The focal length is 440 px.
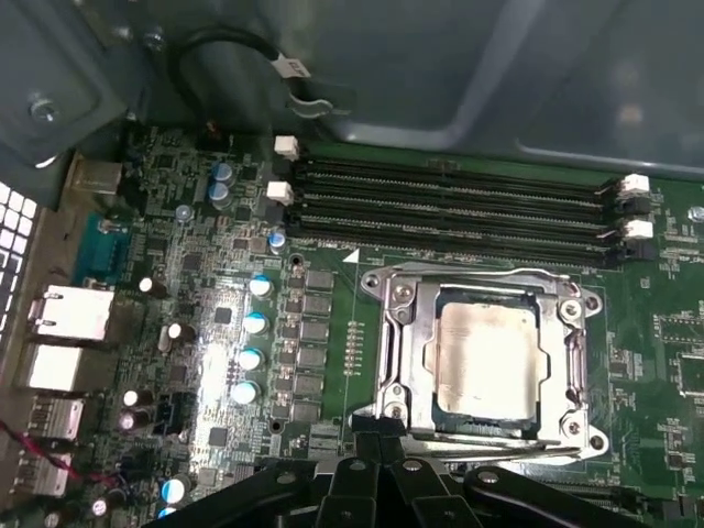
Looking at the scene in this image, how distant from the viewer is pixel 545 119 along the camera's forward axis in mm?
173

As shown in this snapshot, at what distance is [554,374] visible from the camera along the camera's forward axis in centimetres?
17.3

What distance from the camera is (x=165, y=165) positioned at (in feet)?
0.636

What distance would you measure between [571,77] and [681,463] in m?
0.158

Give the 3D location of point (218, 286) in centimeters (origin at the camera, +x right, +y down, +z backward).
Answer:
(-5.5, 0.7, -18.2)

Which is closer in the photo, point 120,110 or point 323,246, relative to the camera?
point 120,110

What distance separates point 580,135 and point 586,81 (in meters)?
0.035

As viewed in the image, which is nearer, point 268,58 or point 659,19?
point 659,19

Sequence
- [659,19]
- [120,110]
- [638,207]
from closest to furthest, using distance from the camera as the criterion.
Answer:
[659,19] → [120,110] → [638,207]

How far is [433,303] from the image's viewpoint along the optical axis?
17.8 centimetres

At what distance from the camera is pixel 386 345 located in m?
0.175

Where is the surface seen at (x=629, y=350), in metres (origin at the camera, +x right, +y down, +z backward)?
(0.119, 0.034, -0.184)

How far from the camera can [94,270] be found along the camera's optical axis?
0.172 metres

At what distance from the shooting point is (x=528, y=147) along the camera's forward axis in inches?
7.63

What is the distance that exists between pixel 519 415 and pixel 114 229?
18.1 cm

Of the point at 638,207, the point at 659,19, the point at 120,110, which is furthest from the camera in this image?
the point at 638,207

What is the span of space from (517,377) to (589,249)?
0.067 meters

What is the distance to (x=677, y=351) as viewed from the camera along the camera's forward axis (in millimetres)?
185

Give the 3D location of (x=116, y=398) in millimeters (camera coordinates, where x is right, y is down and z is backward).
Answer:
(-92, 50, -169)

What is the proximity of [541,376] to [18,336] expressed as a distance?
19.0 centimetres

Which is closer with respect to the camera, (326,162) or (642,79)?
(642,79)

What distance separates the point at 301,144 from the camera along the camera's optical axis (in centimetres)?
18.3

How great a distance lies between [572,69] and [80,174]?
0.593 feet
